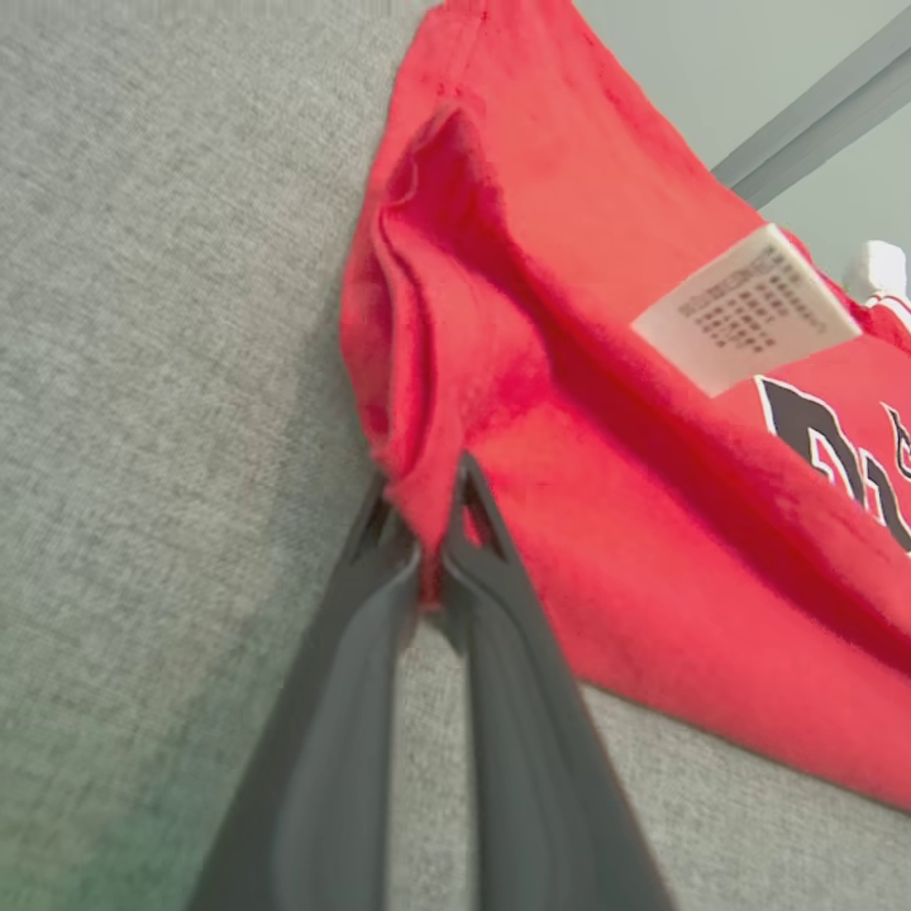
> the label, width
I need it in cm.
3.2 centimeters
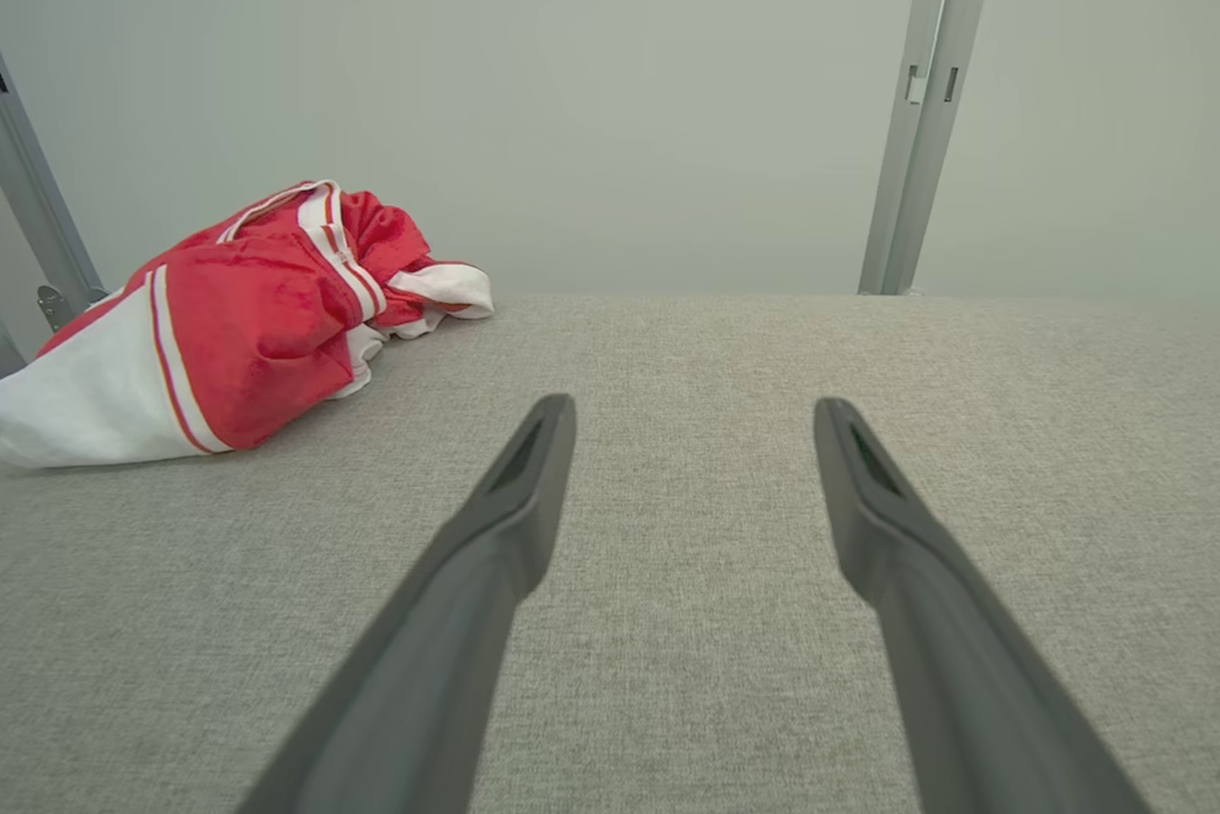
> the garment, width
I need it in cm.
9.3 centimeters
